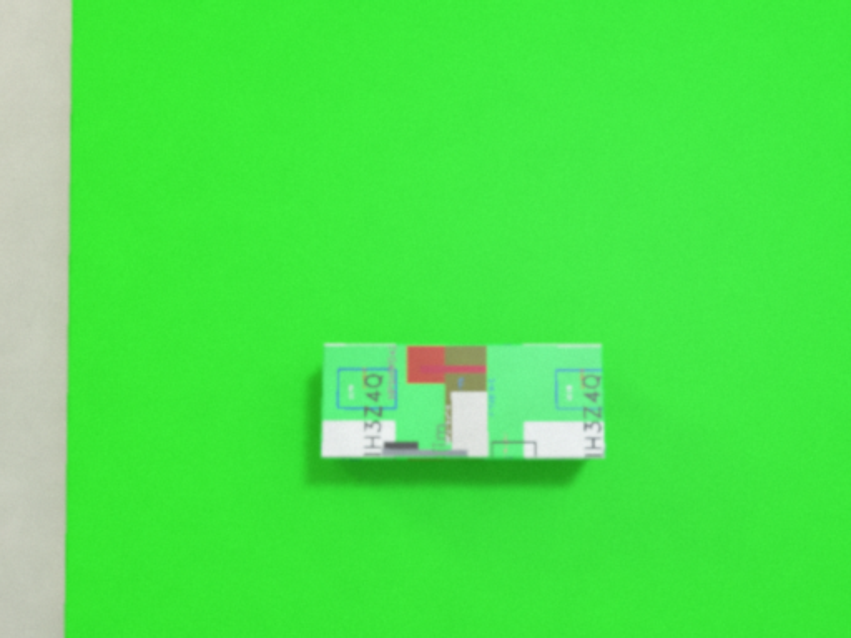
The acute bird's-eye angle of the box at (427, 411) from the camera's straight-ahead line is 89°.
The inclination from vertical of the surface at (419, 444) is 90°.
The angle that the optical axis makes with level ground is 80°.
